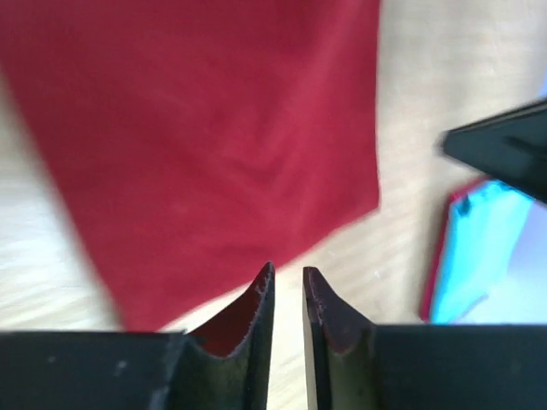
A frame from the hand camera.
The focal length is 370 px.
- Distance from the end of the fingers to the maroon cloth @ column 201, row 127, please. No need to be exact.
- about 11 centimeters
